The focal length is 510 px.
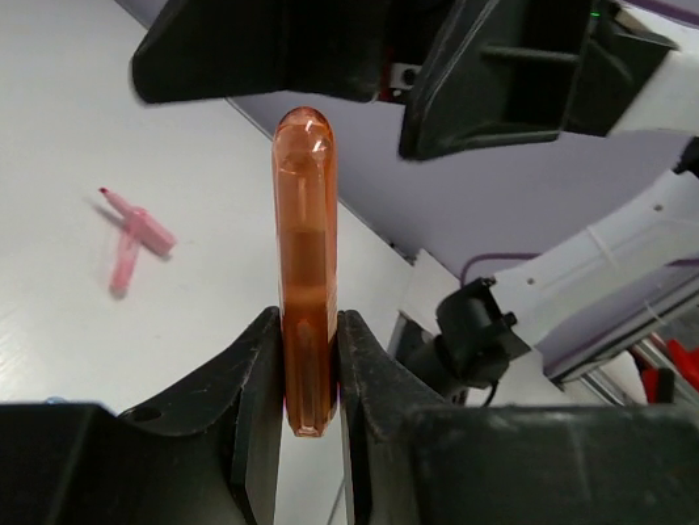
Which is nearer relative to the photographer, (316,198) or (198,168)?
(316,198)

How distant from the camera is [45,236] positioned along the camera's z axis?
1.293 feet

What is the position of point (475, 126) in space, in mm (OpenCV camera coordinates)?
(33, -36, 135)

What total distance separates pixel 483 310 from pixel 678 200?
0.612 ft

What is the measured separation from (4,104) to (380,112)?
1.541ft

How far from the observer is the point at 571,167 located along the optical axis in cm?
71.1

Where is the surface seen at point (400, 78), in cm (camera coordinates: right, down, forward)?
(1.9, -7.0, 19.5)

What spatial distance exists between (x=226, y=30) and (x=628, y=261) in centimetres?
40.7

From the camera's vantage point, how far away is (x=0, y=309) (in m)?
0.335

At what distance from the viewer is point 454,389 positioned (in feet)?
1.754

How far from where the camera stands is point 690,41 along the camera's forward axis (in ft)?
0.977

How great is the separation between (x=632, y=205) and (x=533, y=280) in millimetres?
106

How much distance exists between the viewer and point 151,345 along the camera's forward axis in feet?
1.295

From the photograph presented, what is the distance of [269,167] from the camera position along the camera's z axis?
693 millimetres

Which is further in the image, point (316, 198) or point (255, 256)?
point (255, 256)

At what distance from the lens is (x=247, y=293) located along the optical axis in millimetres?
505

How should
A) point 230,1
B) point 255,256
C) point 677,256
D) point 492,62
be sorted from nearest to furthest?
point 492,62 < point 230,1 < point 677,256 < point 255,256

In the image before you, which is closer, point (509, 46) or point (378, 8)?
point (509, 46)

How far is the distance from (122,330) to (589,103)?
1.140ft

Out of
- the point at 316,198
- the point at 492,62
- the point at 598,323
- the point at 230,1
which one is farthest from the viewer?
the point at 598,323

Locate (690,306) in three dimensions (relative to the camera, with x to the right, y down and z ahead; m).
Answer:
(0.468, 0.060, 0.714)

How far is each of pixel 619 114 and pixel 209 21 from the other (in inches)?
8.74

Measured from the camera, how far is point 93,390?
0.343m
